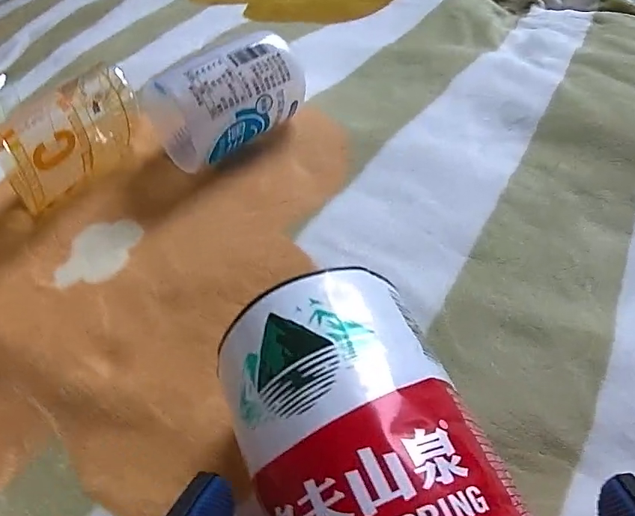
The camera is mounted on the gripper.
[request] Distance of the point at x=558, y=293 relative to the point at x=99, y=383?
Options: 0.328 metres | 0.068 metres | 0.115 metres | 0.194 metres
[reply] 0.194 metres
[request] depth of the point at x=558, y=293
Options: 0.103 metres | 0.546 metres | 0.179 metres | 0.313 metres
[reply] 0.179 metres
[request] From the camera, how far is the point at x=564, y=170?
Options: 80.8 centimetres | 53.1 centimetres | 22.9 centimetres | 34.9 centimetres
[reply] 22.9 centimetres
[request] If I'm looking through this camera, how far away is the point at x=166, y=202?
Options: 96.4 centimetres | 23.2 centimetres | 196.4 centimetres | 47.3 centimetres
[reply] 23.2 centimetres
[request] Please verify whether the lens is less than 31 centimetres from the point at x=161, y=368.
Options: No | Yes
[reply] Yes
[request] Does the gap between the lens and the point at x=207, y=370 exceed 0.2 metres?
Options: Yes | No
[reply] No
